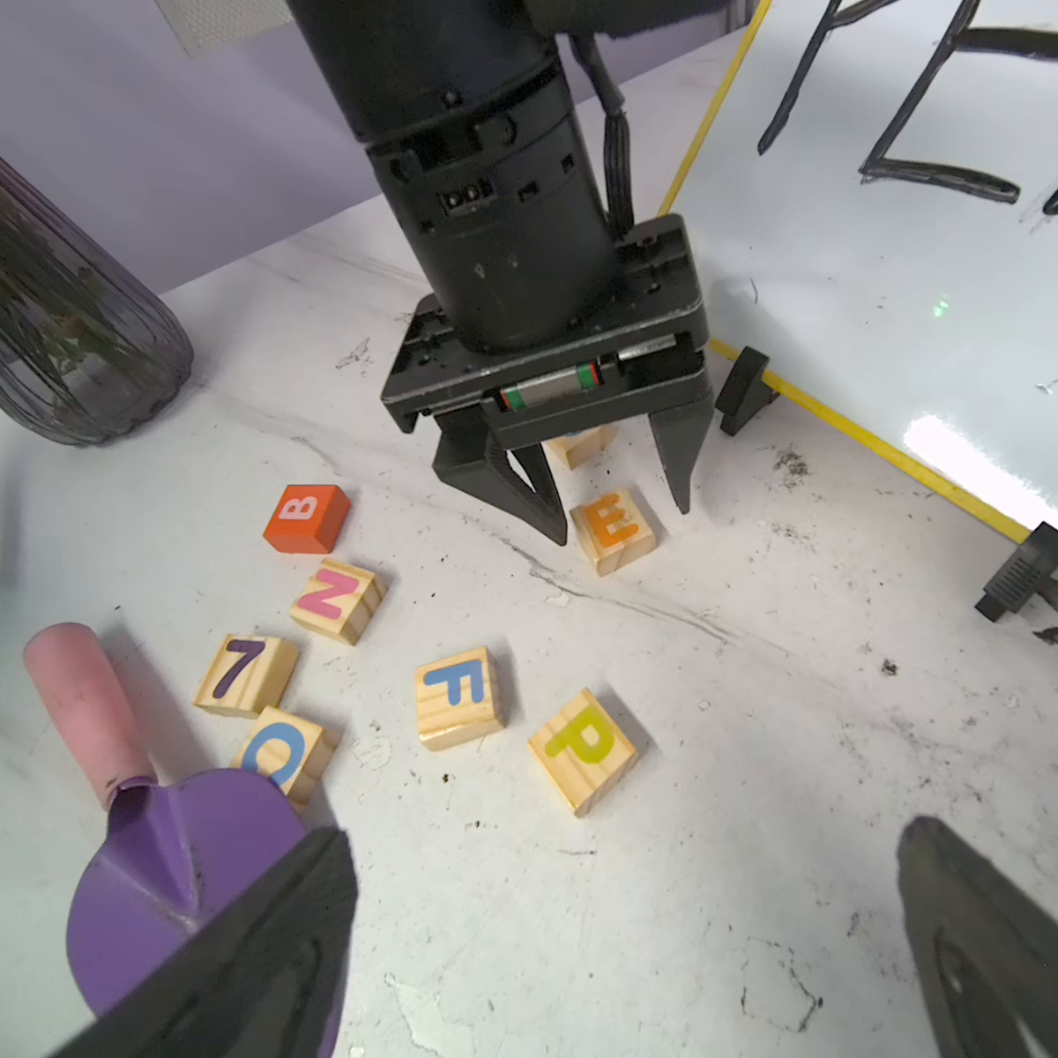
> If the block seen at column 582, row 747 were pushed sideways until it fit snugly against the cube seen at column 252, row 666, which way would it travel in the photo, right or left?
left
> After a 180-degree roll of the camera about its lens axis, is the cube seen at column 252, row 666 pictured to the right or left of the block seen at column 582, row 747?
right
